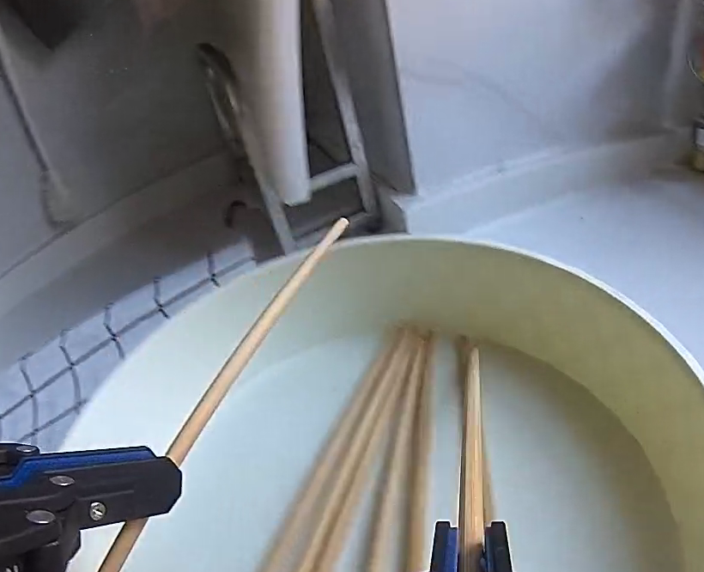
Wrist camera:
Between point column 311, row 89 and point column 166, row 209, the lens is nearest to point column 311, row 89.
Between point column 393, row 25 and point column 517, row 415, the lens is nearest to point column 517, row 415.
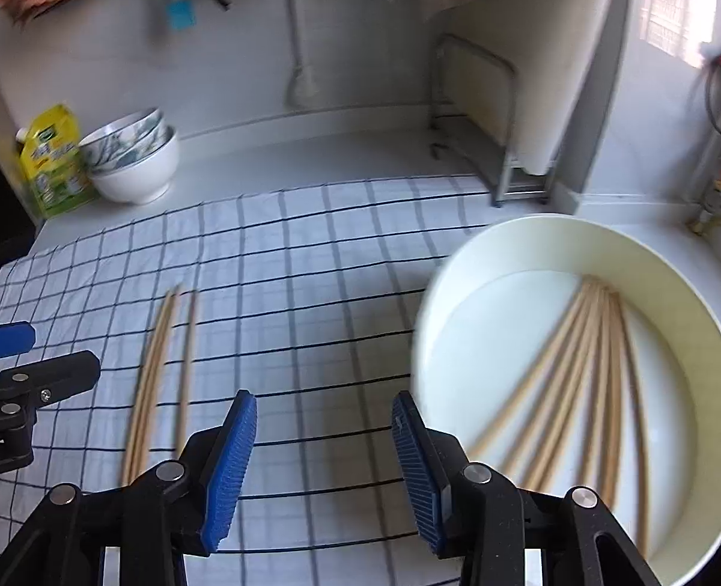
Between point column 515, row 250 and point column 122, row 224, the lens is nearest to point column 515, row 250.
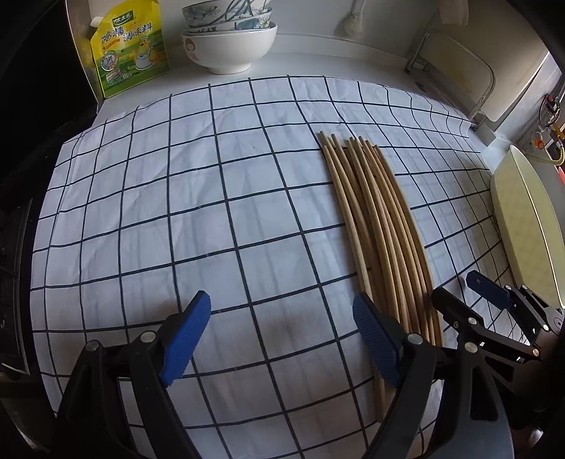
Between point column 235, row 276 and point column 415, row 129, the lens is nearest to point column 235, row 276.
